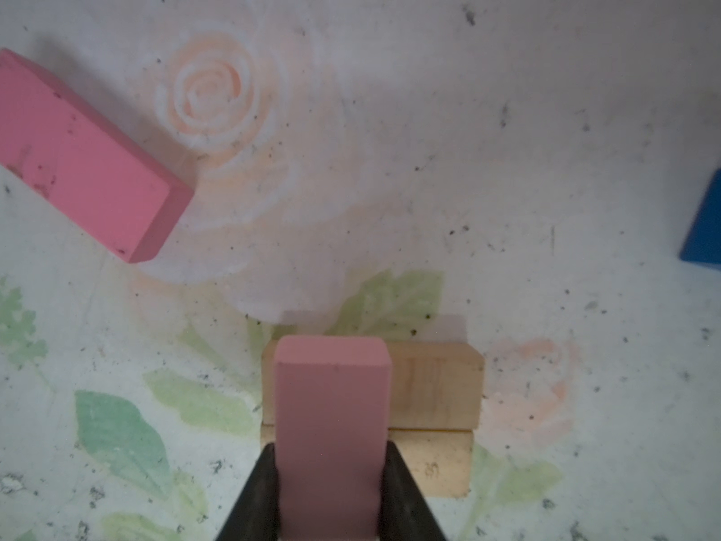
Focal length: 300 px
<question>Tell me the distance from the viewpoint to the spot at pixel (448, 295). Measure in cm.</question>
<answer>It's about 11.5 centimeters away.</answer>
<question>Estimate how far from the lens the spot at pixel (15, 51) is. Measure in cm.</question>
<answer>9.3 centimeters.</answer>
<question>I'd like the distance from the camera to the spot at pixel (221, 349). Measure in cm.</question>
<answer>Roughly 11.1 centimeters.</answer>
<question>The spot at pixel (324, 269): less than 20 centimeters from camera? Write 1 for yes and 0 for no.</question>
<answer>1</answer>
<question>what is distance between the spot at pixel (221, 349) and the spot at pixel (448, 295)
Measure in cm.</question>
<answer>They're about 8.8 centimeters apart.</answer>
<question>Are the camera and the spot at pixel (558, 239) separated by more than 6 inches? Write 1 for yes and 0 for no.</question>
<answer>0</answer>
